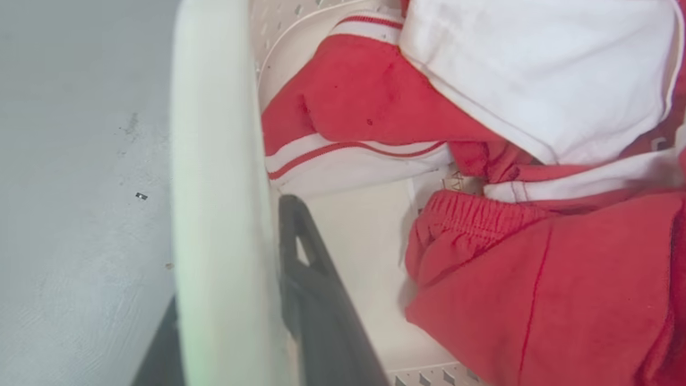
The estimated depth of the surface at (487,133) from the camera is 23 centimeters.
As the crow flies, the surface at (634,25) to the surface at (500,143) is 8 centimeters.
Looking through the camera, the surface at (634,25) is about 22 centimeters away.
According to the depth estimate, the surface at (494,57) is 22 centimeters from the camera.
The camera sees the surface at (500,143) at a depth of 24 centimeters.
